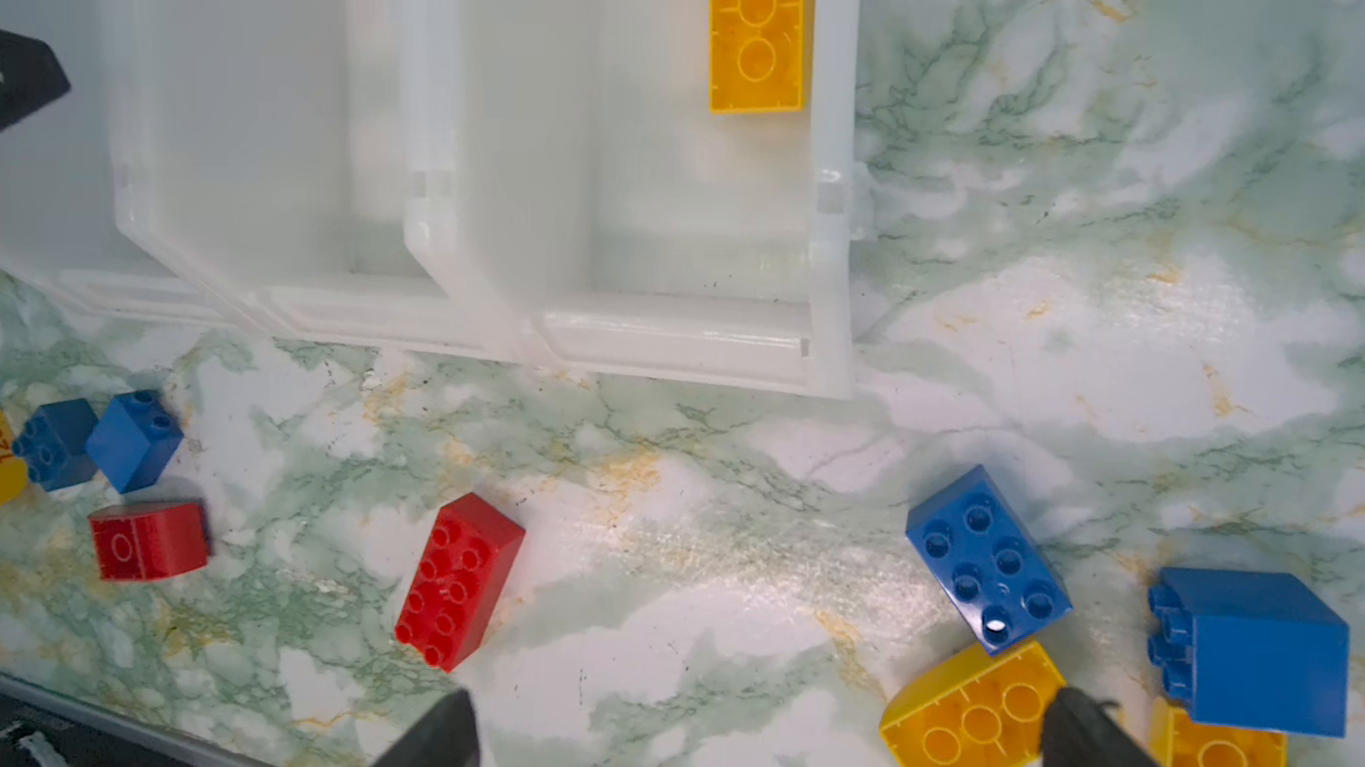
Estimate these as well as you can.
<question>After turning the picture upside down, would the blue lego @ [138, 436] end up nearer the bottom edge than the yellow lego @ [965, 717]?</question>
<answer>Yes.</answer>
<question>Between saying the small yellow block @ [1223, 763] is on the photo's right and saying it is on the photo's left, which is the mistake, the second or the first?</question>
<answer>The second.</answer>
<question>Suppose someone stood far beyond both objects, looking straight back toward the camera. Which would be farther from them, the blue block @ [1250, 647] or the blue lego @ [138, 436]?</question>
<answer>The blue block.</answer>
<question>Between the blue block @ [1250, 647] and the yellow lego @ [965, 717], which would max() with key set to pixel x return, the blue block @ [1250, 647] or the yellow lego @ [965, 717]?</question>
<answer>The blue block.</answer>
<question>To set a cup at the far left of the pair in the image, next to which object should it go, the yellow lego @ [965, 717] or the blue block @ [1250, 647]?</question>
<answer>The yellow lego.</answer>
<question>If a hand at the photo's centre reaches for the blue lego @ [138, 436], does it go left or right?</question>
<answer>Left.</answer>
